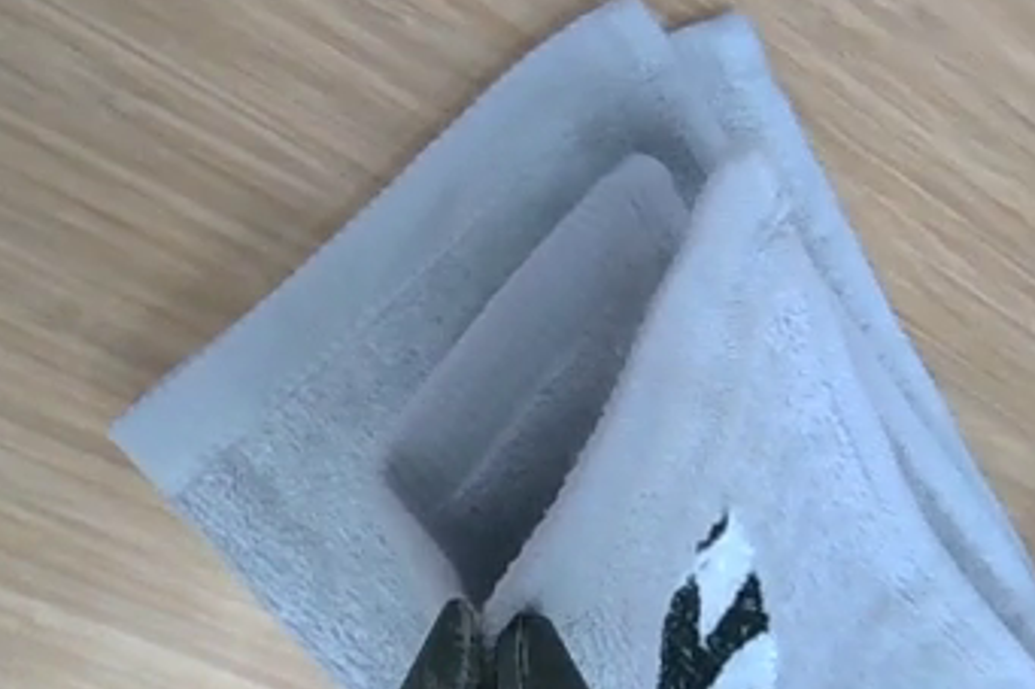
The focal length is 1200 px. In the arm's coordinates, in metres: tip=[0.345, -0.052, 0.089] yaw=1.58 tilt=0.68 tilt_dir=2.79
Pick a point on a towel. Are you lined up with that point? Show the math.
Towel: at (456, 350)
Where the gripper would land if lowered vertically: (394, 506)
Gap right in the picture ≈ 0.012 m
Gap up in the picture ≈ 0.027 m
Picture right, in the arm's axes = (cos(yaw), sin(yaw)) = (cos(1.58), sin(1.58)) = (-0.009, 1.000)
Picture up, in the arm's axes = (-sin(yaw), cos(yaw)) = (-1.000, -0.009)
Move = gap right × picture right + gap up × picture up = 0.012 × (-0.009, 1.000) + 0.027 × (-1.000, -0.009) = (-0.027, 0.012) m
Goal = tip + move = (0.345, -0.052) + (-0.027, 0.012) = (0.318, -0.040) m
Length of the move = √((-0.027)² + 0.012²) = 0.030 m
Lined up (within 0.02 m)? 0.030 ≥ 0.02, so no
